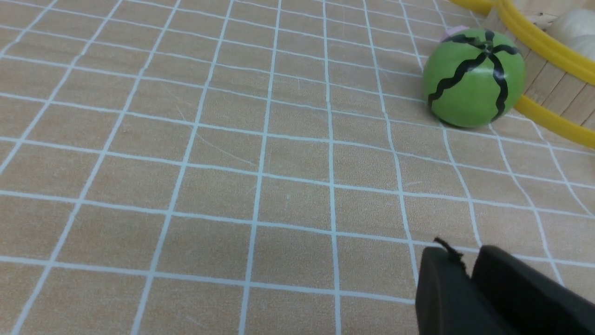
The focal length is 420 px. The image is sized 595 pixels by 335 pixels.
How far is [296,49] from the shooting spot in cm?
39.3

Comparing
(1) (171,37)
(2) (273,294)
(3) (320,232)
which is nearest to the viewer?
(2) (273,294)

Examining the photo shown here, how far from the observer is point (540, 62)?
1.192 ft

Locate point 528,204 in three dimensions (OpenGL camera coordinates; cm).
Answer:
(16.4, -2.3, -30.3)

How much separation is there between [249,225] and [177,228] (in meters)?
0.041

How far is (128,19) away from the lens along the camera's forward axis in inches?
14.69

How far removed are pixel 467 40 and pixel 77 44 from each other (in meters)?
0.300

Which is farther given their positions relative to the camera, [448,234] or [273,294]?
[448,234]

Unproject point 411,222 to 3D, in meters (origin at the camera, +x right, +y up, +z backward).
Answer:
(0.072, -0.032, -0.272)

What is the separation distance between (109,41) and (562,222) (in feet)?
1.219

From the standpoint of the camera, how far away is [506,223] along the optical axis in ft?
0.939

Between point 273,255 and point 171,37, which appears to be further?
point 171,37

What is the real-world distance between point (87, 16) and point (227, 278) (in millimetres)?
279

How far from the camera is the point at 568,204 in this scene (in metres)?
0.311

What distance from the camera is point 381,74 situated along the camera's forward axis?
0.392m

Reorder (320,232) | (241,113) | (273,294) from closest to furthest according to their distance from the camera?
(273,294)
(320,232)
(241,113)

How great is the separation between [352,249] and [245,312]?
7.3 cm

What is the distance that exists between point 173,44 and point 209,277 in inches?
8.79

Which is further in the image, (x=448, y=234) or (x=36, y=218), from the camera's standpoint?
(x=448, y=234)

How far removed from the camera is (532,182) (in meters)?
0.322

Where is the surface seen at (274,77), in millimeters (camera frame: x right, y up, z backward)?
(-22, 81, -354)

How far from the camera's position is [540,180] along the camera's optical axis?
0.326 m

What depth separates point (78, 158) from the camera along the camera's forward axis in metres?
0.256
